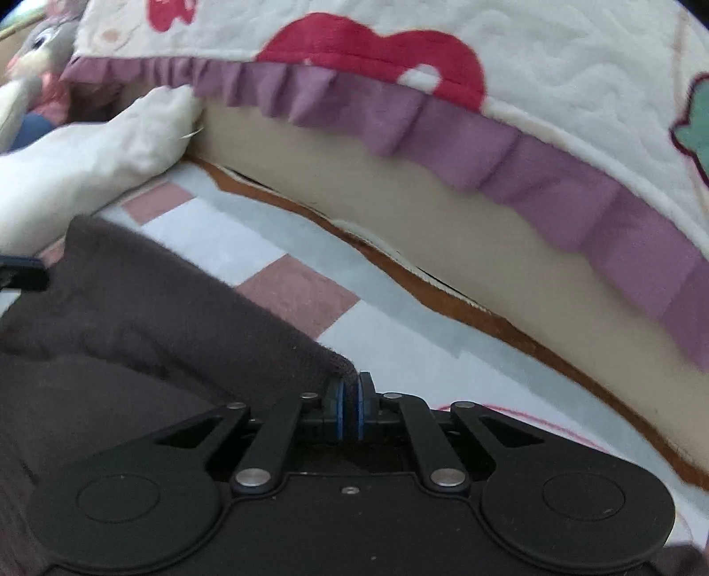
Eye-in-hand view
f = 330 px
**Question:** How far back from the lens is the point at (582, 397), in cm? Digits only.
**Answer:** 17.1

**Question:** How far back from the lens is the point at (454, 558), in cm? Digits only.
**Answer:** 3.6

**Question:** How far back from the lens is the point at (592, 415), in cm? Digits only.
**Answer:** 16.1

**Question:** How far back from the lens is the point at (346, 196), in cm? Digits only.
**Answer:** 23.7

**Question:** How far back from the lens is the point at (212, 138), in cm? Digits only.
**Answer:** 29.7

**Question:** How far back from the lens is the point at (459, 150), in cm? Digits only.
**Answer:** 16.1

